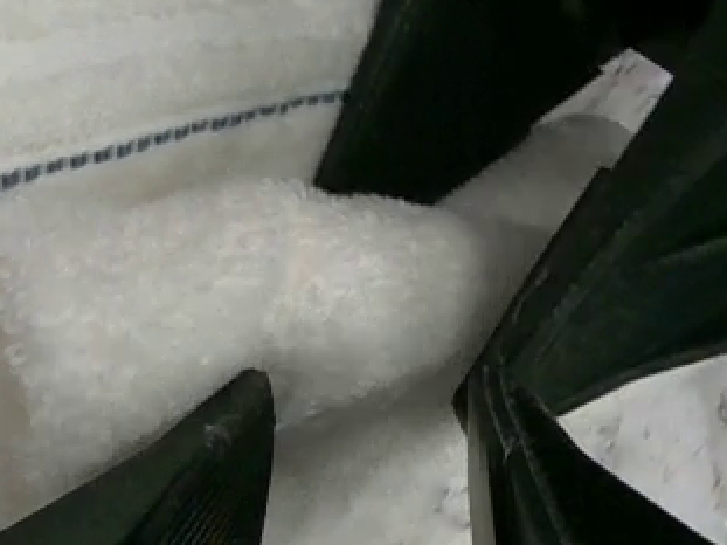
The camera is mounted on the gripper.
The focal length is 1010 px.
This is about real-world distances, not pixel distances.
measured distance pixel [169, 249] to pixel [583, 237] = 5.7 cm
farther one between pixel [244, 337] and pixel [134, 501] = Pixel [244, 337]
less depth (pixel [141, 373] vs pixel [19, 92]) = Pixel [141, 373]
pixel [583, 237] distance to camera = 13.8 cm
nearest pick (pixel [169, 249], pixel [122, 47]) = Pixel [169, 249]
